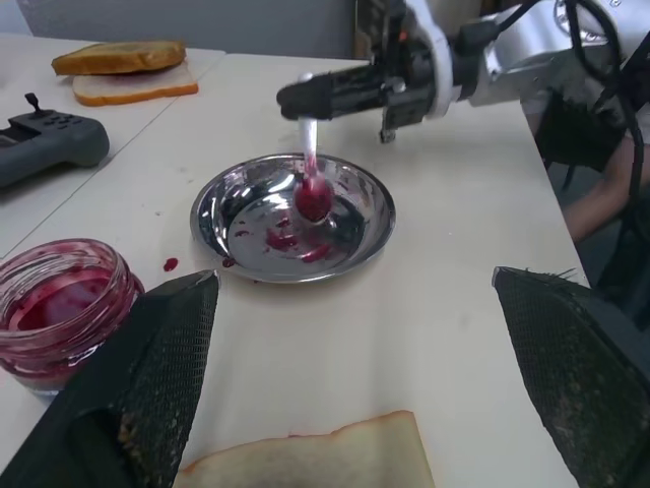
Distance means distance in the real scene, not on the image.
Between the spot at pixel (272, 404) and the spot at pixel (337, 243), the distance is 4.8 in.
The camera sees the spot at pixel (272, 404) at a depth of 8.0 in.
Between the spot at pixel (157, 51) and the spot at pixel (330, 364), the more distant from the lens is the spot at pixel (157, 51).
